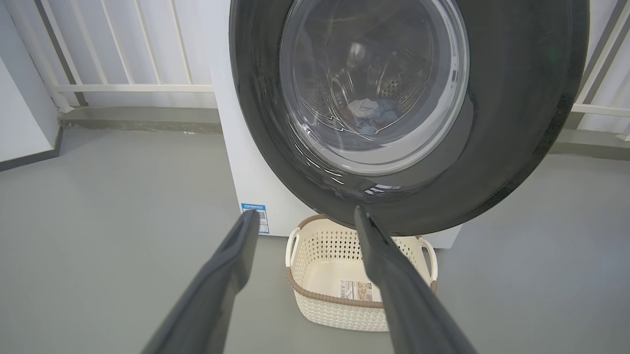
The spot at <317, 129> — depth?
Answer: 522 mm
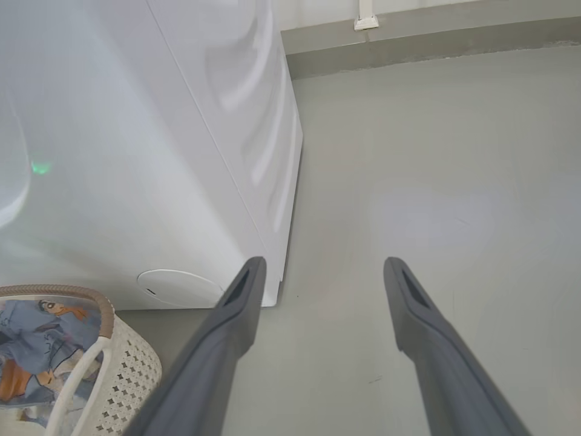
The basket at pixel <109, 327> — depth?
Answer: 306 mm
